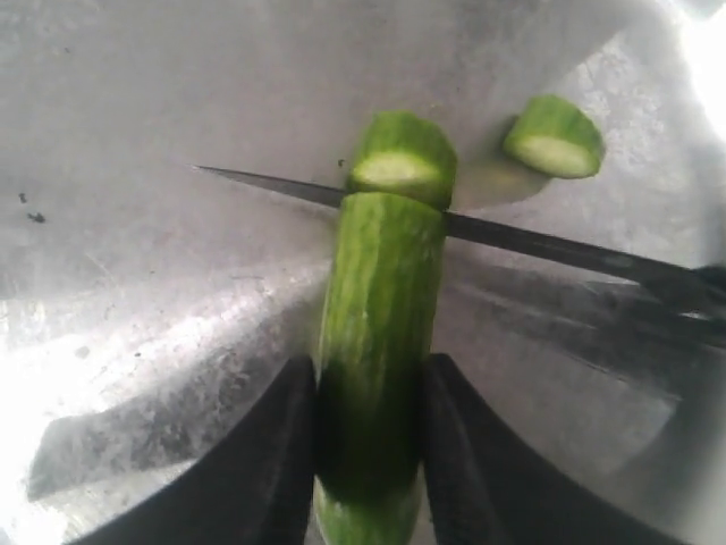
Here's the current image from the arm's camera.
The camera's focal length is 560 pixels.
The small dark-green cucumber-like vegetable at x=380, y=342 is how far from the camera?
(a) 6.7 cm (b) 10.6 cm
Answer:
(b) 10.6 cm
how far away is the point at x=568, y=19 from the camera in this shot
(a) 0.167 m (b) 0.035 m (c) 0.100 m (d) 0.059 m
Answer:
(a) 0.167 m
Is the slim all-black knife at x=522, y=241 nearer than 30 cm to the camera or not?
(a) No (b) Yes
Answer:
(b) Yes
